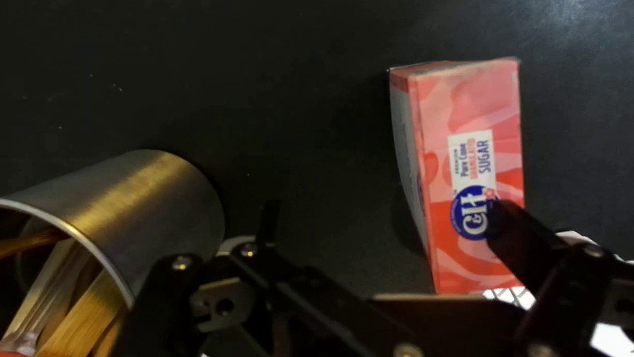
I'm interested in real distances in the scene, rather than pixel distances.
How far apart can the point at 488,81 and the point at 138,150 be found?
0.951 feet

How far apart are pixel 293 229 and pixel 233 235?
59 millimetres

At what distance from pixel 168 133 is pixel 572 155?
0.340 metres

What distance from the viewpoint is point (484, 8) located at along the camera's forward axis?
284mm

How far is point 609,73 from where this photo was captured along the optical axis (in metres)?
0.287

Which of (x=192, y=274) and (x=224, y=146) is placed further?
(x=224, y=146)

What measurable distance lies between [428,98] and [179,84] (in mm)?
242

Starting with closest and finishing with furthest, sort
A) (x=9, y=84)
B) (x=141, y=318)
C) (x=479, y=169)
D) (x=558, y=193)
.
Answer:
1. (x=141, y=318)
2. (x=479, y=169)
3. (x=558, y=193)
4. (x=9, y=84)

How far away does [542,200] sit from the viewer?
1.046ft

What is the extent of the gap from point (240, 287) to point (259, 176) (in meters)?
0.234

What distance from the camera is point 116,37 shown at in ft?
1.052

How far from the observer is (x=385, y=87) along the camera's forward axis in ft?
1.007

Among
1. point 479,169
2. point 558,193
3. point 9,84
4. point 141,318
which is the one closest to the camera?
point 141,318

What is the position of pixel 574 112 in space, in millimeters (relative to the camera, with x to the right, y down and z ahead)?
(201, -52, 297)

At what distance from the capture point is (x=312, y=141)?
32.6 centimetres

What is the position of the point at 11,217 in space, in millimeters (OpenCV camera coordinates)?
(-181, 23, 226)

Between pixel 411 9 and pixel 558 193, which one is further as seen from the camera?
pixel 558 193

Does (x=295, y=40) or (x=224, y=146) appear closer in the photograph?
(x=295, y=40)

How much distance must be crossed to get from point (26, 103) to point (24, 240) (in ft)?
0.613

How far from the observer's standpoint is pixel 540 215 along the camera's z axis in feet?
1.058

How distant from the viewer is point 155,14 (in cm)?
31.2

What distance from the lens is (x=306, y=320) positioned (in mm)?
85

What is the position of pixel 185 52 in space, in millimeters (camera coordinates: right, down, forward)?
(-110, -105, 318)
